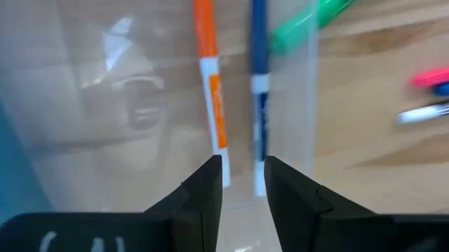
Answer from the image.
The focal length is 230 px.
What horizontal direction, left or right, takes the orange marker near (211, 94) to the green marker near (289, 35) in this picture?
right

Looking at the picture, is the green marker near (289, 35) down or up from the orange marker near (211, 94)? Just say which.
up

